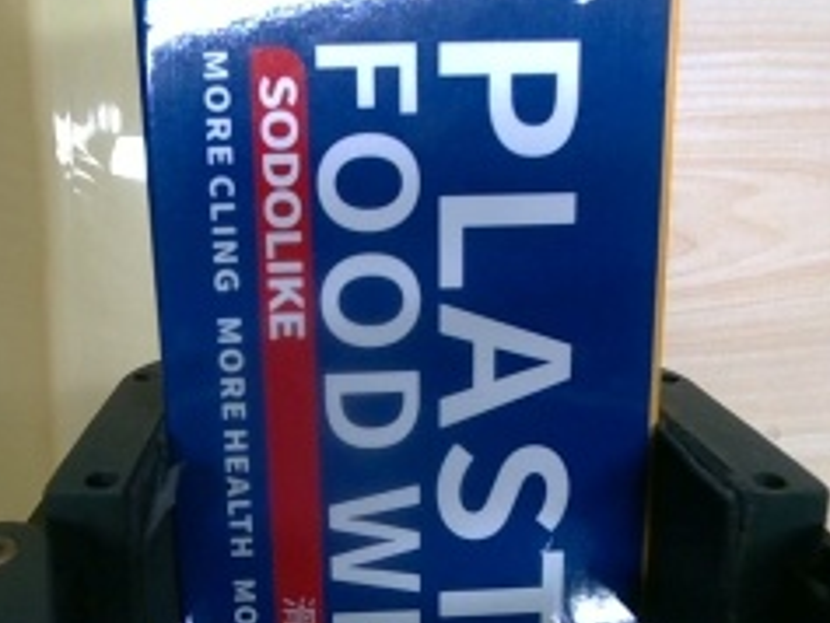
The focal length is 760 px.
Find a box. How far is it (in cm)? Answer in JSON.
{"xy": [407, 92], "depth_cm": 7.5}
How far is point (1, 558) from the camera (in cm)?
6.7
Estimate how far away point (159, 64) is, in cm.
7.4
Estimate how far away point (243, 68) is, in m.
0.074
